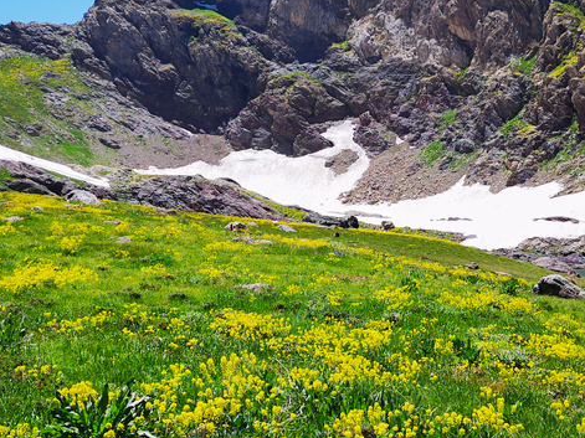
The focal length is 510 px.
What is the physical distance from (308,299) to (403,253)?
36456mm

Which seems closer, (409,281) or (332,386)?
(332,386)

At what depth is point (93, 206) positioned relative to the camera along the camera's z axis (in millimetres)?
50292

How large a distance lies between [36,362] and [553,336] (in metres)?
12.9

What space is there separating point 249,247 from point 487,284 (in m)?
13.5

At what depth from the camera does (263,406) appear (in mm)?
8303

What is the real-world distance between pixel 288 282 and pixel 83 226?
53.4 feet

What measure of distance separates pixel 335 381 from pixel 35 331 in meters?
7.62

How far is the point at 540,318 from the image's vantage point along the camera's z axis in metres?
16.8

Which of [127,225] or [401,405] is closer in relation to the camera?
[401,405]

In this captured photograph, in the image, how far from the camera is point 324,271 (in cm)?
2422

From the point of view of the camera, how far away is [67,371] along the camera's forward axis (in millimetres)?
9985

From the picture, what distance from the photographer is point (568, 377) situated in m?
10.5

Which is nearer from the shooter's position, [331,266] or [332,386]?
[332,386]

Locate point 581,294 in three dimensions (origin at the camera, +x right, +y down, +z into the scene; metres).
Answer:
(16.06, 4.28, 26.97)

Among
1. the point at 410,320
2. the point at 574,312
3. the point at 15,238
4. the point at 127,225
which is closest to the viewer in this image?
the point at 410,320

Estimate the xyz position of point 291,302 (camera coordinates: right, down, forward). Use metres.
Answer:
(0.05, 2.81, 16.95)

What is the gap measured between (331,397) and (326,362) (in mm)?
1575

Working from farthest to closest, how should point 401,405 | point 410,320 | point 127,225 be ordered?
point 127,225, point 410,320, point 401,405

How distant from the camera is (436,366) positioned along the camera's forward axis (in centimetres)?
1102

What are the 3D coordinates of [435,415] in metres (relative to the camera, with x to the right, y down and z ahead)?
(2.39, 3.27, 8.24)

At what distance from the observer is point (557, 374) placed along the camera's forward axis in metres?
10.6

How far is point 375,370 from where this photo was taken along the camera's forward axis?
10.1 m
